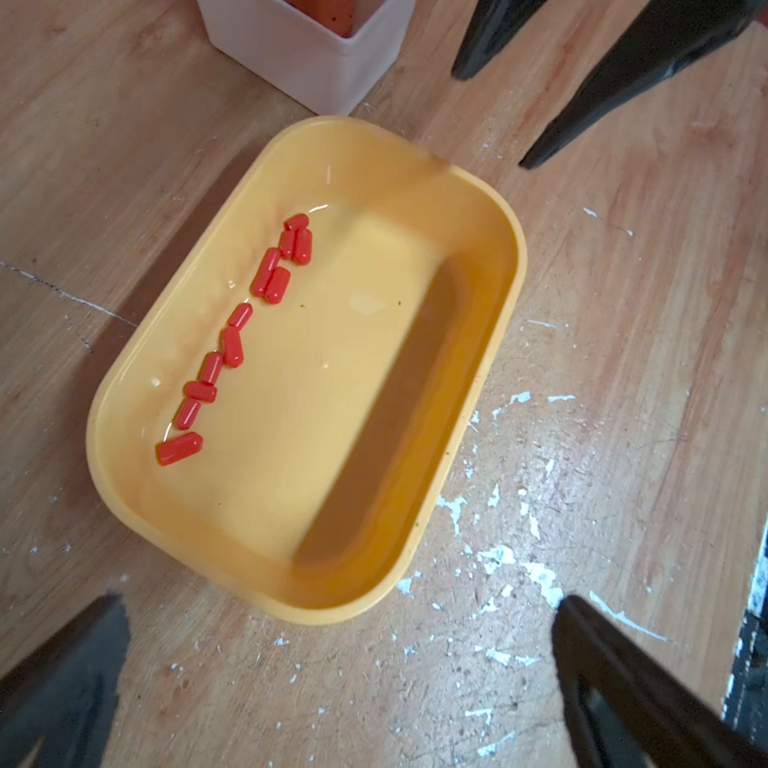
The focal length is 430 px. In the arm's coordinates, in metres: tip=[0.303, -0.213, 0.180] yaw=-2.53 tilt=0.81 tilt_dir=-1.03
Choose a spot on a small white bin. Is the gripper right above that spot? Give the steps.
Small white bin: at (312, 52)
Going straight down, the gripper lands at: (311, 565)
Error right in the picture ≈ -0.004 m
Error up in the picture ≈ 0.308 m
Picture right, in the arm's axes = (cos(yaw), sin(yaw)) = (cos(-2.53), sin(-2.53)) = (-0.819, -0.574)
Picture up, in the arm's axes = (-sin(yaw), cos(yaw)) = (0.574, -0.819)
Move = error right × picture right + error up × picture up = -0.004 × (-0.819, -0.574) + 0.308 × (0.574, -0.819) = (0.180, -0.250) m
Target = tip + move = (0.303, -0.213) + (0.180, -0.250) = (0.483, -0.463) m
Length of the move = √(0.180² + (-0.250)²) = 0.308 m
Lined up (within 0.02 m)? 0.308 ≥ 0.02, so no
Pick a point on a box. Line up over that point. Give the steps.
Box: at (344, 411)
Going straight down, the gripper lands at: (311, 565)
Error right in the picture ≈ 0.019 m
Error up in the picture ≈ 0.085 m
Picture right, in the arm's axes = (cos(yaw), sin(yaw)) = (cos(-2.53), sin(-2.53)) = (-0.819, -0.574)
Picture up, in the arm's axes = (-sin(yaw), cos(yaw)) = (0.574, -0.819)
Move = error right × picture right + error up × picture up = 0.019 × (-0.819, -0.574) + 0.085 × (0.574, -0.819) = (0.033, -0.081) m
Target = tip + move = (0.303, -0.213) + (0.033, -0.081) = (0.336, -0.294) m
Length of the move = √(0.033² + (-0.081)²) = 0.087 m
Lined up before moving (within 0.02 m)? 0.087 ≥ 0.02, so no
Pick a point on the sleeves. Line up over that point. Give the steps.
Sleeves: at (232, 347)
Going straight down, the gripper lands at: (311, 565)
Error right in the picture ≈ -0.053 m
Error up in the picture ≈ 0.123 m
Picture right, in the arm's axes = (cos(yaw), sin(yaw)) = (cos(-2.53), sin(-2.53)) = (-0.819, -0.574)
Picture up, in the arm's axes = (-sin(yaw), cos(yaw)) = (0.574, -0.819)
Move = error right × picture right + error up × picture up = -0.053 × (-0.819, -0.574) + 0.123 × (0.574, -0.819) = (0.114, -0.070) m
Target = tip + move = (0.303, -0.213) + (0.114, -0.070) = (0.417, -0.283) m
Length of the move = √(0.114² + (-0.070)²) = 0.134 m
Lined up before moving (within 0.02 m)? 0.134 ≥ 0.02, so no
